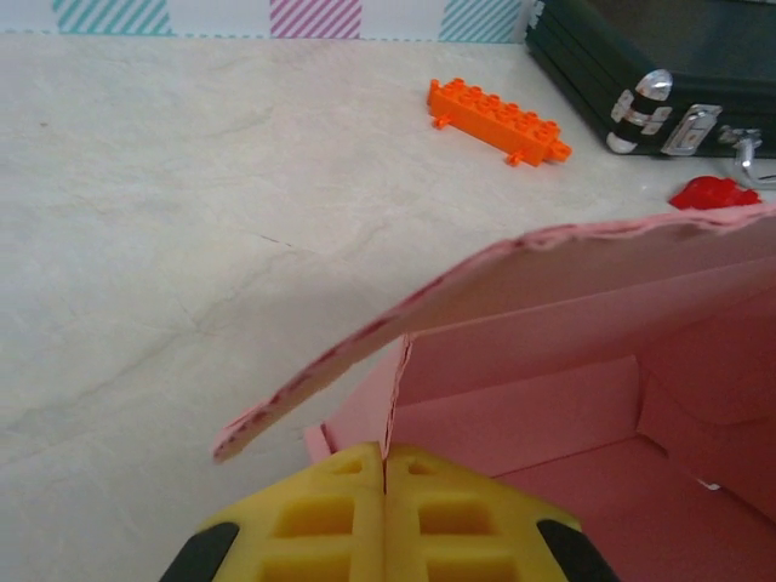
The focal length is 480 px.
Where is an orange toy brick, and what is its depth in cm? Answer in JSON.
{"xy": [529, 140], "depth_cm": 34.1}
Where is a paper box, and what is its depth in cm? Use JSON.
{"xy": [531, 394], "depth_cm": 18.9}
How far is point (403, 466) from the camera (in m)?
0.080
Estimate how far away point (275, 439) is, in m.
0.191
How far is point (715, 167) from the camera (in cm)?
39.0
